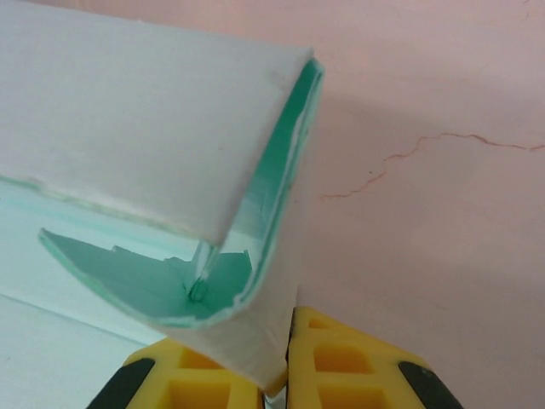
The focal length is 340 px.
Distance of the spot at pixel 383,383 from camera < 10 centimetres? Format: JSON
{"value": true}

Guess how far the spot at pixel 346,302 is from the lens. [centimeters] Format: JSON
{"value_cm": 13.2}

The paper box at 170,119 is how far from the camera? [centimeters] Format: JSON
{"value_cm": 4.6}

Which one is less deep in the scene, the spot at pixel 475,138 or the spot at pixel 373,357? Format: JSON
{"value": "spot at pixel 373,357"}

Relative to the camera, is the spot at pixel 25,371 farther off than the spot at pixel 217,20? Format: JSON
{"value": false}

